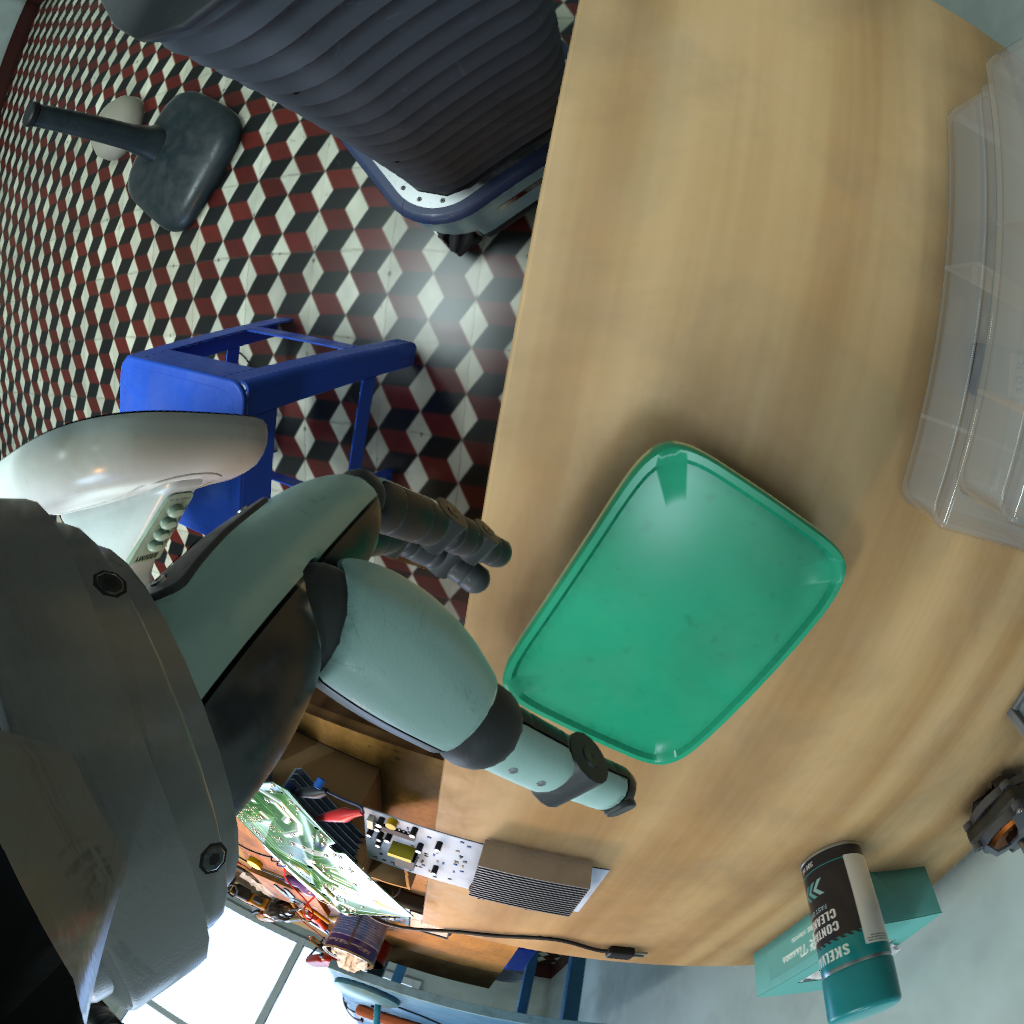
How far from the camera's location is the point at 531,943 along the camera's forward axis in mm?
462

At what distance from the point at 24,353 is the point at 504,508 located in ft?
7.60

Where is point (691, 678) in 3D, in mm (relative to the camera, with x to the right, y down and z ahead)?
(94, 87, 237)

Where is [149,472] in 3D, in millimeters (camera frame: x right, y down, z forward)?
(-327, -36, 362)

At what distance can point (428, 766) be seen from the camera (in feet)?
1.63

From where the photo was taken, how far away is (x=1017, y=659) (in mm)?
230

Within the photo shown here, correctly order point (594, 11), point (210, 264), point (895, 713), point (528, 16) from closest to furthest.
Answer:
1. point (594, 11)
2. point (895, 713)
3. point (528, 16)
4. point (210, 264)

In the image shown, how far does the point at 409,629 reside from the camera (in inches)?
3.02

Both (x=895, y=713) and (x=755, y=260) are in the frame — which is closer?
(x=755, y=260)

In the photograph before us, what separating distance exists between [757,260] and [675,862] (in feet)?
1.53

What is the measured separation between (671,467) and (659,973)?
1.55 m

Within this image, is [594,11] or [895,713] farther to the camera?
[895,713]

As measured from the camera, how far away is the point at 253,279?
1.01 meters

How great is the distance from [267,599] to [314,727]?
549mm

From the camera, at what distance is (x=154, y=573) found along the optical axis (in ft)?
4.64

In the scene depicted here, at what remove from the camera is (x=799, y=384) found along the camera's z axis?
0.21 meters

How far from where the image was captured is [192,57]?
21.4 cm

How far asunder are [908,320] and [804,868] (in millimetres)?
466

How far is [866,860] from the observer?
1.067 feet

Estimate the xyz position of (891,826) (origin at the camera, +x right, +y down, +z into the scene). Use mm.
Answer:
(362, 300, 304)

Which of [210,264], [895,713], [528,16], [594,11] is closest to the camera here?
[594,11]

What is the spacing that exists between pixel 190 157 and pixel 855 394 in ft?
4.83

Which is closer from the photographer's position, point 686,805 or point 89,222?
point 686,805
